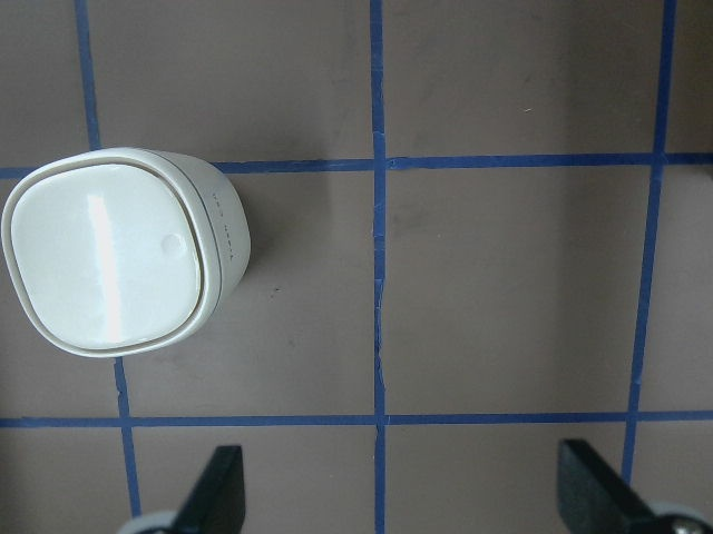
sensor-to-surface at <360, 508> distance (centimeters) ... 51
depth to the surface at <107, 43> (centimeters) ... 42
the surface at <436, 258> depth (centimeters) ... 46
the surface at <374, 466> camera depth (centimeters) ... 50
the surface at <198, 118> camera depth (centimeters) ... 43
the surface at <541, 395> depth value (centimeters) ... 48
